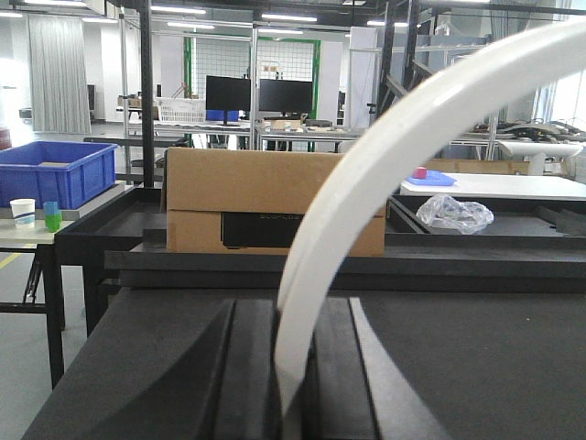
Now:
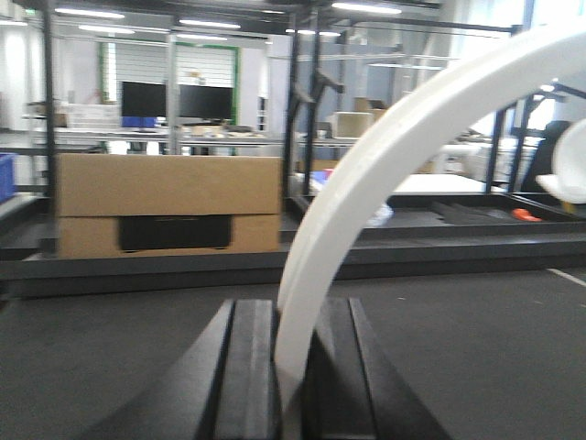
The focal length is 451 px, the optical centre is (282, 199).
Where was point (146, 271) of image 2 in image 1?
[247, 269]
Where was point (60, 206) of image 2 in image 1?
[168, 199]
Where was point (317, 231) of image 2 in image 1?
moved
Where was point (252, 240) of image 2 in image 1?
[354, 242]
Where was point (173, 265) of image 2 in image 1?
[274, 264]
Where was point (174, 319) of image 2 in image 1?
hidden
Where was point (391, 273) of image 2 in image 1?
[506, 286]
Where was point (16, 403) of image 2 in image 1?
[133, 399]
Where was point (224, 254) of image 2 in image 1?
hidden
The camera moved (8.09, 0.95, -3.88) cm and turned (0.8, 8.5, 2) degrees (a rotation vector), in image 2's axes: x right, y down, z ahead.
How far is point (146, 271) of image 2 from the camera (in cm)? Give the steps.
Match in image 1: (247, 269)
Lens distortion: small
Without the rotation = (247, 269) rotated by (-0.8, -8.5, -2) degrees = (181, 280)
Shift in x = 181 - 146 = 35 px
Pixels from centre = 181 - 282 = -101 px
Depth = (focal length · move right - pixels from centre · move ahead) / shift = (451 · 8.09 - (-101) · (-3.88)) / 35 = (3648.59 - 391.88) / 35 = 3256.71 / 35 = 93.0 cm
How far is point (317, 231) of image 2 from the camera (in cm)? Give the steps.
Match in image 1: it moved, so can't triangulate
Depth by eye ≈ 8.2 cm
